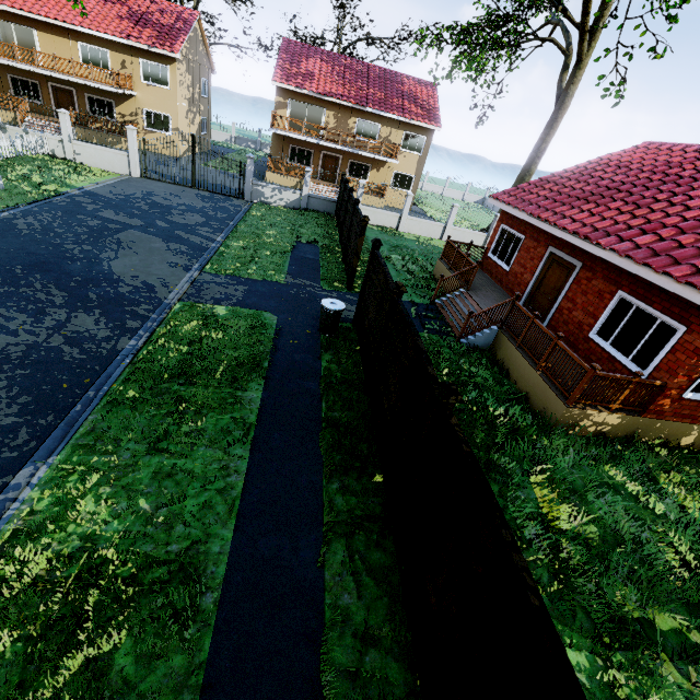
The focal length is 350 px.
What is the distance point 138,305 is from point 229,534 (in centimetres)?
692

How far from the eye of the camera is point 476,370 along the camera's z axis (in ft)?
31.7

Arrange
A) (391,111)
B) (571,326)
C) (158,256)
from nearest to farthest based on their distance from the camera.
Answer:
1. (571,326)
2. (158,256)
3. (391,111)

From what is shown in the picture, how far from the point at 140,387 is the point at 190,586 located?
386 centimetres

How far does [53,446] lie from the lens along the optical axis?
5.41 meters

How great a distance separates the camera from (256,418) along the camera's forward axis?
6.64 metres

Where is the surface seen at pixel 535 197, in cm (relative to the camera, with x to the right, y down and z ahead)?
(699, -575, 1319)

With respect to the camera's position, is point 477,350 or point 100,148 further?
point 100,148

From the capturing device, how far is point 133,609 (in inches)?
154

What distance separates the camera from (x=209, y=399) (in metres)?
6.79

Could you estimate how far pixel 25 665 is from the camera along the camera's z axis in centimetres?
340

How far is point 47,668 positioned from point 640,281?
12.3 m

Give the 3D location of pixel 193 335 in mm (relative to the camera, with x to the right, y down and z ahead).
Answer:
(-3791, -357, 8453)

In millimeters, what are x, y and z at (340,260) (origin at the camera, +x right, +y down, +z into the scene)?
(-408, -3910, 15352)

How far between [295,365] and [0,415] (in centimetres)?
513

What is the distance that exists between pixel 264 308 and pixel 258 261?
3662mm

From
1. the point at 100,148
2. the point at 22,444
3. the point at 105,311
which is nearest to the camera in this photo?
the point at 22,444

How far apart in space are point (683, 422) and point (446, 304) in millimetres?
7101

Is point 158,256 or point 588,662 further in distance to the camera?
point 158,256

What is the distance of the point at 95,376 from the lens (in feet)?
22.3

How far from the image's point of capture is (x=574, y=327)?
10375 millimetres

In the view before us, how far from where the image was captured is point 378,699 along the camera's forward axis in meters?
3.64

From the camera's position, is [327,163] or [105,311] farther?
[327,163]
